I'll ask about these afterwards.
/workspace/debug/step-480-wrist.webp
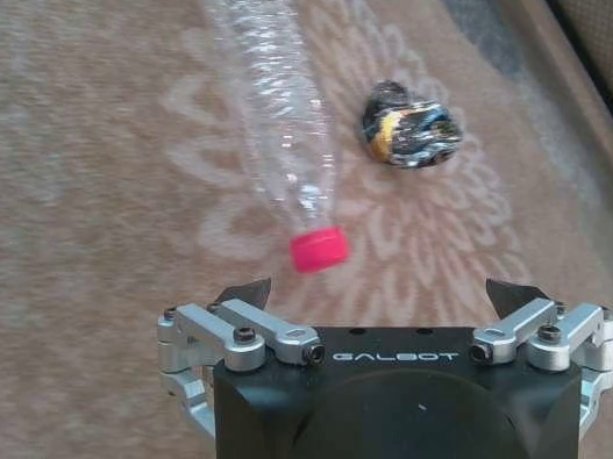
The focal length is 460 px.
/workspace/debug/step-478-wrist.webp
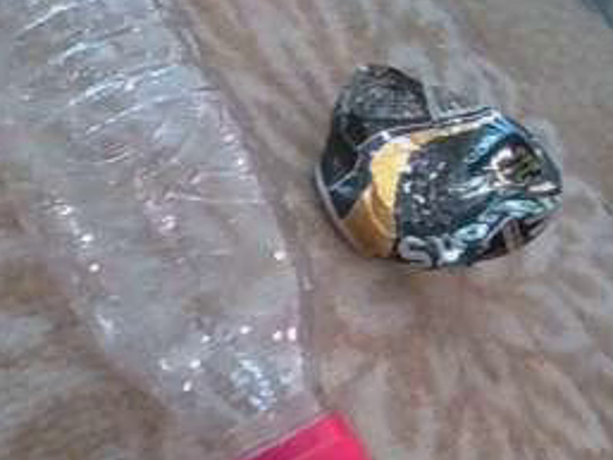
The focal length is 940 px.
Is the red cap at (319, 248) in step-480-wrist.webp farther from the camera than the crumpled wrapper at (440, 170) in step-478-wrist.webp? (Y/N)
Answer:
N
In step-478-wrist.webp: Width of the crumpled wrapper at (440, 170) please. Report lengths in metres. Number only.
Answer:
0.09
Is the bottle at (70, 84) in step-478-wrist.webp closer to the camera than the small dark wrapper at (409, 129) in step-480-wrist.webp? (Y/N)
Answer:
Y
